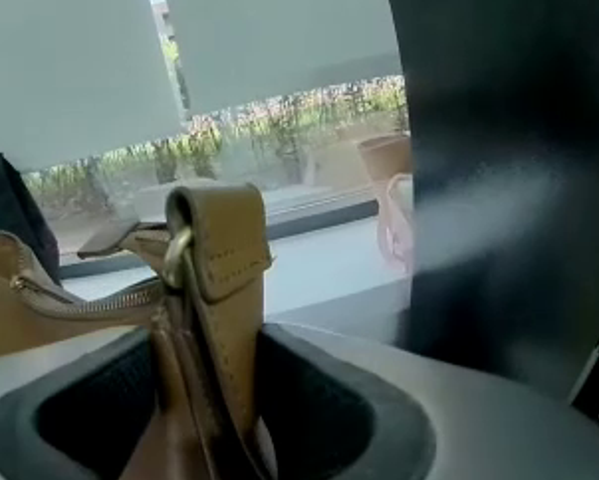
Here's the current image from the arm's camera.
Given pixel (58,193) and pixel (373,8), return the one closer to the camera.
=> Pixel (373,8)
Given pixel (129,354) and pixel (82,227), return the one closer to the camera.
=> Pixel (129,354)
Given pixel (296,195) and pixel (387,161), return the one closer to the camera.
=> Pixel (387,161)
Tell me the distance between the camera and pixel (334,298). No need to be exact.
=> Approx. 630 millimeters
What's the spatial distance between pixel (129,354) and pixel (387,161)? No need to be exact.
=> Approx. 676 millimeters
